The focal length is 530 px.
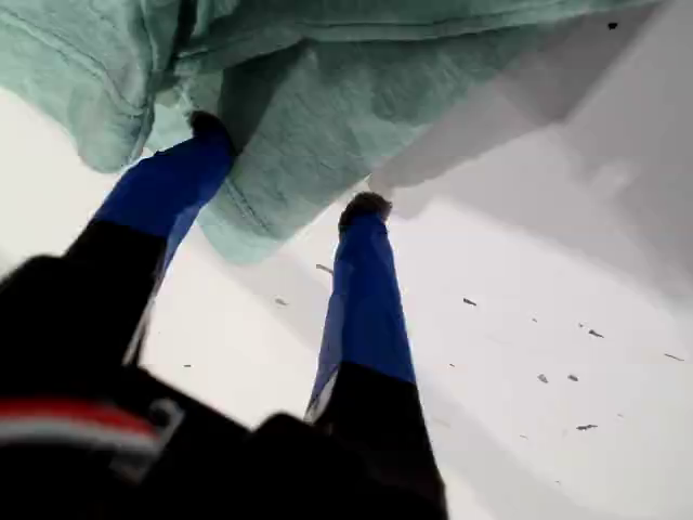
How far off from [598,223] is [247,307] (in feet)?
0.421

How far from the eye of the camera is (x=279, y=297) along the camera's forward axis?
0.195 metres

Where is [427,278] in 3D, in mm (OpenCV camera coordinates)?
(26, 6, 161)

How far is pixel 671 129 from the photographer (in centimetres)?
10.9

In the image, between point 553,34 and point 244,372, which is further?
point 244,372

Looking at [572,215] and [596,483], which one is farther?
[596,483]

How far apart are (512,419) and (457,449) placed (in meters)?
0.035

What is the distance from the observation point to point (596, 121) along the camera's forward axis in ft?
0.373

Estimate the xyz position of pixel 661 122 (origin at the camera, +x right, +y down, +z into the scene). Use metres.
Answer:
(0.065, -0.028, 0.109)

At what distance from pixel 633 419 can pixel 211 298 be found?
154mm

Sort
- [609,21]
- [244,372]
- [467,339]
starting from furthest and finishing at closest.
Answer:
1. [244,372]
2. [467,339]
3. [609,21]

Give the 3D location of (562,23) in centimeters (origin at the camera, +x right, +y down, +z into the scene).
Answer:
(4.2, -4.6, 10.3)

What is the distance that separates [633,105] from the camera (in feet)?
0.357

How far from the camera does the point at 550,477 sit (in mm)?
206

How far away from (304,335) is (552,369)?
8.9cm

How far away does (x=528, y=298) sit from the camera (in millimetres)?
152

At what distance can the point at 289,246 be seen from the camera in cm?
17.4

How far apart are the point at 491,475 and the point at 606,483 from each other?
0.143 ft

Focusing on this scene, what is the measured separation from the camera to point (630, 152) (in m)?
0.115

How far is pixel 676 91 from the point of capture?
10.4 cm

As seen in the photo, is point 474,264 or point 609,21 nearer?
point 609,21

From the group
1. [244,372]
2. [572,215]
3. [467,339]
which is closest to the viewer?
[572,215]

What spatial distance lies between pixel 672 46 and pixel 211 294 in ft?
0.545
